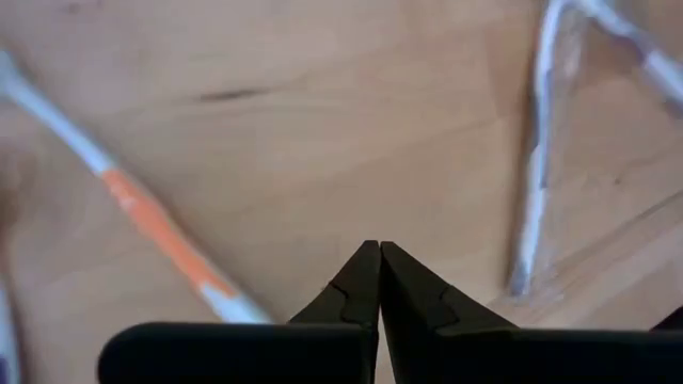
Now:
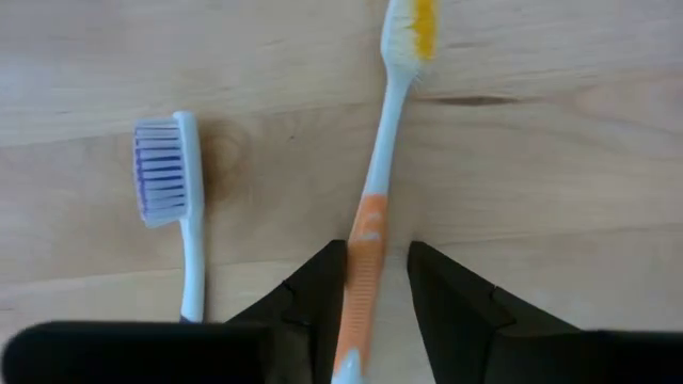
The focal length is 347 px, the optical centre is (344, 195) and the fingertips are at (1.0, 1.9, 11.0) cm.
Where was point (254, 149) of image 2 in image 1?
[41, 168]
